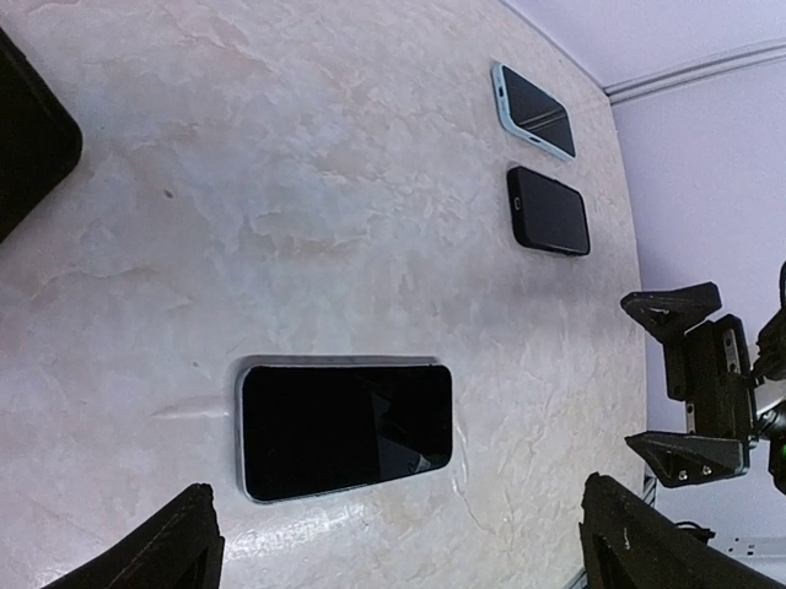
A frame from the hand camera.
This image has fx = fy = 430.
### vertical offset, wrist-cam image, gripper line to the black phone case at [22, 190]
up by 6.9 cm

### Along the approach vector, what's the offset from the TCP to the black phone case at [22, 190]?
7.5 cm

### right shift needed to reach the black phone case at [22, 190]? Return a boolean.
false

